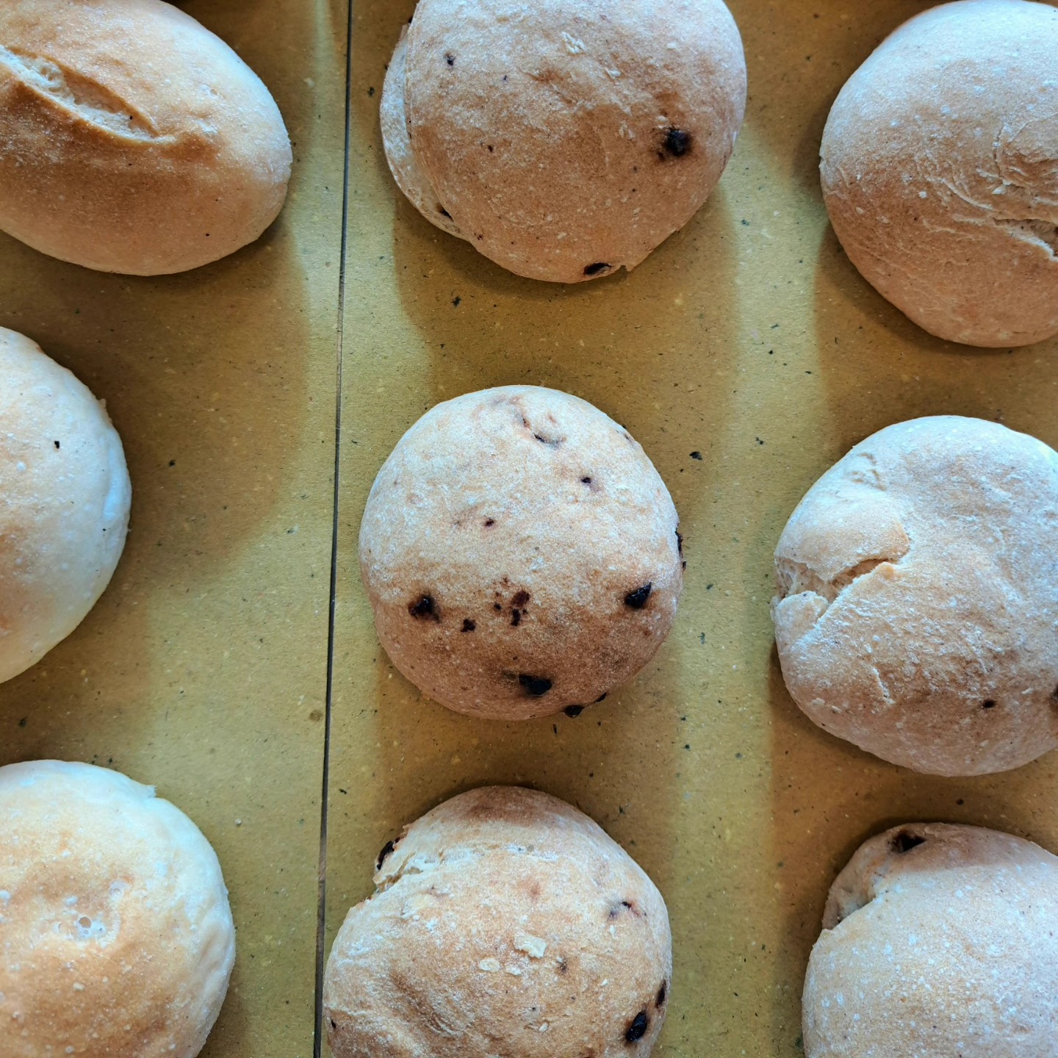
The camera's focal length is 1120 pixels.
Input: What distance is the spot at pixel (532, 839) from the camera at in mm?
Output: approximately 296mm
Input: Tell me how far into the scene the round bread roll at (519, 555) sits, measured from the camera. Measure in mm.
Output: approximately 281mm
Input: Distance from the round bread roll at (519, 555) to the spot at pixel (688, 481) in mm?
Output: approximately 73mm
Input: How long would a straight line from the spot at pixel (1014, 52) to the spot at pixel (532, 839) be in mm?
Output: approximately 243mm
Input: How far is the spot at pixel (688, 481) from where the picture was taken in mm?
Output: approximately 331mm
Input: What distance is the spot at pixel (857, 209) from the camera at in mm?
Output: approximately 313mm
